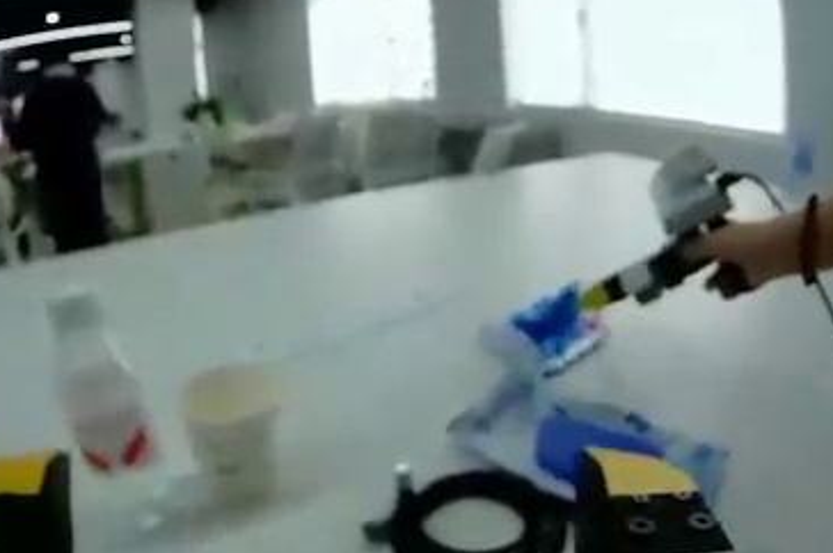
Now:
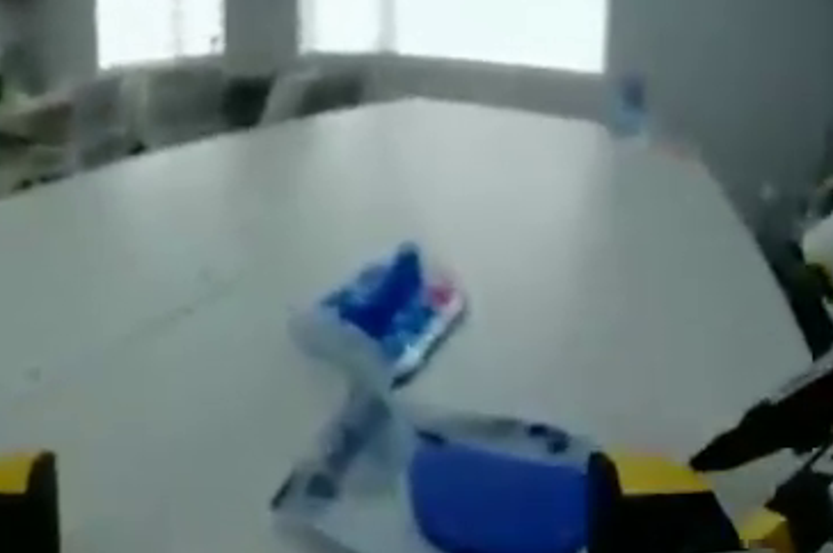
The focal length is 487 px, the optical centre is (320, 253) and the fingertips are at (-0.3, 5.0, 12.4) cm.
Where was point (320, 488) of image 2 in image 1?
[479, 425]
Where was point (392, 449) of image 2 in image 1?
[531, 412]
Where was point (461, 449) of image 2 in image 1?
[576, 419]
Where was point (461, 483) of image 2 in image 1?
[568, 439]
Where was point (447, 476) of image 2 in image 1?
[561, 433]
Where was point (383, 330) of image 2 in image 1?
[544, 339]
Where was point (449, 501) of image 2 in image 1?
[557, 447]
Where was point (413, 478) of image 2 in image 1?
[539, 430]
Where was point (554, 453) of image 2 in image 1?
[638, 432]
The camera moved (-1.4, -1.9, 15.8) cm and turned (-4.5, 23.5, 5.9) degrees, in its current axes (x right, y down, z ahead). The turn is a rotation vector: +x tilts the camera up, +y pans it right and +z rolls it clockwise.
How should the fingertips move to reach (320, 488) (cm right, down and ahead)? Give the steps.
In image 1: (479, 425)
Lens distortion: large, but it has little effect on this depth
Corrected for the turn = (479, 425) rotated by (4.5, -23.5, -5.9) degrees = (286, 369)
Shift in y = 369 - 488 = -119 px
Pixels from centre = 369 - 253 = 116 px
Depth = (focal length * move down - pixels from centre * move ahead) / shift = (487 * (-1.9) - 116 * 15.8) / (-119) = (-925.3 - 1832.8) / (-119) = -2758.1 / (-119) = 23.2 cm
Right of the camera ≈ 0.0 cm
Down from the camera ≈ 12.2 cm
Offset = (right, down, depth) - fingertips = (0.0, 12.2, 23.2) - (-0.3, 5.0, 12.4) = (0.3, 7.2, 10.8) cm
Between the fingers? no
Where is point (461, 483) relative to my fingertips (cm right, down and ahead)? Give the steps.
In image 1: (568, 439)
Lens distortion: large, but it has little effect on this depth
Corrected for the turn = (568, 439) rotated by (4.5, -23.5, -5.9) degrees = (360, 365)
Shift in y = 365 - 483 = -118 px
Pixels from centre = 365 - 253 = 112 px
Depth = (focal length * move down - pixels from centre * move ahead) / shift = (487 * (-1.9) - 112 * 15.8) / (-118) = (-925.3 - 1769.6) / (-118) = -2694.9 / (-118) = 22.8 cm
Right of the camera ≈ 7.4 cm
Down from the camera ≈ 12.1 cm
Offset = (right, down, depth) - fingertips = (7.4, 12.1, 22.8) - (-0.3, 5.0, 12.4) = (7.7, 7.1, 10.4) cm
Between the fingers? no
